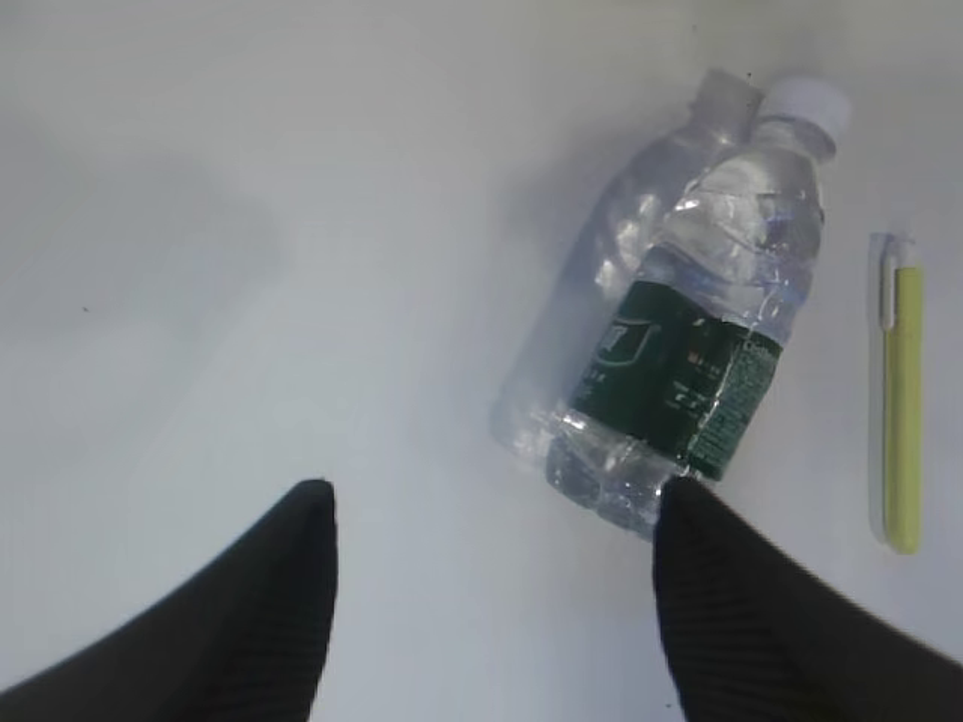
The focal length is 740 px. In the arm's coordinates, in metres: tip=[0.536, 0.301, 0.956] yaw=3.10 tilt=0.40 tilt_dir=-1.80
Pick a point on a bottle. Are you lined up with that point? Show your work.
Bottle: pixel (700, 330)
Spot straight below the gripper: (454, 424)
Gap right in the image ~ 0.081 m
Gap up in the image ~ 0.037 m
Image right, in the arm's axes = (cos(yaw), sin(yaw)) = (cos(3.10), sin(3.10)) = (-0.999, 0.042)
Image up, in the arm's axes = (-sin(yaw), cos(yaw)) = (-0.042, -0.999)
Move = gap right * image right + gap up * image up = 0.081 * (-0.999, 0.042) + 0.037 * (-0.042, -0.999) = (-0.082, -0.034) m
Goal = tip + move = (0.536, 0.301) + (-0.082, -0.034) = (0.454, 0.267) m
Distance to move = sqrt((-0.082)**2 + (-0.034)**2) = 0.089 m
Lined up (within 0.02 m)? 0.089 >= 0.02, so no
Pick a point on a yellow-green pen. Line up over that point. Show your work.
Yellow-green pen: pixel (900, 397)
Spot straight below the gripper: (454, 424)
Gap right in the image ~ 0.183 m
Gap up in the image ~ 0.013 m
Image right, in the arm's axes = (cos(yaw), sin(yaw)) = (cos(3.10), sin(3.10)) = (-0.999, 0.042)
Image up, in the arm's axes = (-sin(yaw), cos(yaw)) = (-0.042, -0.999)
Move = gap right * image right + gap up * image up = 0.183 * (-0.999, 0.042) + 0.013 * (-0.042, -0.999) = (-0.183, -0.005) m
Goal = tip + move = (0.536, 0.301) + (-0.183, -0.005) = (0.353, 0.296) m
Distance to move = sqrt((-0.183)**2 + (-0.005)**2) = 0.183 m
Lined up already (within 0.02 m)? 0.183 >= 0.02, so no
